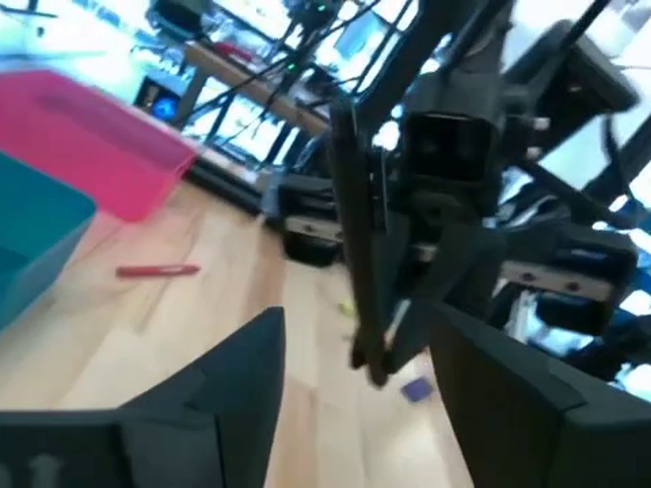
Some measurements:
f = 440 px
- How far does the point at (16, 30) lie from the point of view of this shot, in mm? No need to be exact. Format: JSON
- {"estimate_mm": 2844}
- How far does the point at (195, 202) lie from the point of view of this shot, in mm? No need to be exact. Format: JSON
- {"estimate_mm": 565}
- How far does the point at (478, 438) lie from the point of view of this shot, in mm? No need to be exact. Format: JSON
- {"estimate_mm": 82}
